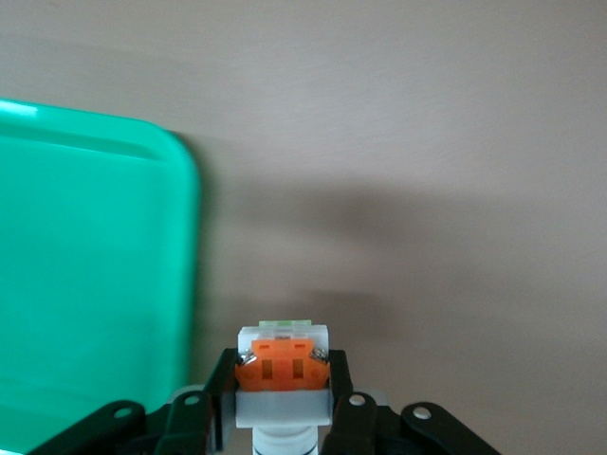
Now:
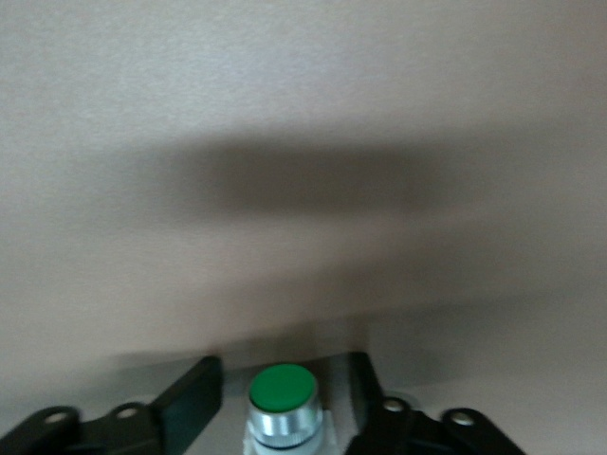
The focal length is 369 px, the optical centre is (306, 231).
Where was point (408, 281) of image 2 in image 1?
out of view
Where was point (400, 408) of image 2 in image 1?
on the gripper
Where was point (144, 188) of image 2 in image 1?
[434, 396]
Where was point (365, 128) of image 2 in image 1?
[551, 411]
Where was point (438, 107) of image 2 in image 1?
[592, 417]
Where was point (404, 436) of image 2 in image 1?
on the gripper
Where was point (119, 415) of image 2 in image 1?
on the gripper
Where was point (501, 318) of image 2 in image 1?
out of view
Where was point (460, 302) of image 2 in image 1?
out of view
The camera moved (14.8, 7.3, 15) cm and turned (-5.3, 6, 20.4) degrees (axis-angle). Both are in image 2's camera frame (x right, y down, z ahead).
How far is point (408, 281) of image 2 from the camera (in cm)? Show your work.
Match in image 1: out of view, so can't triangulate
Depth by eye ~ 14.1 cm
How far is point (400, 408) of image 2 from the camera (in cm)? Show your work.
Match in image 1: it moves with the camera, so can't triangulate
Depth by eye ~ 11.2 cm
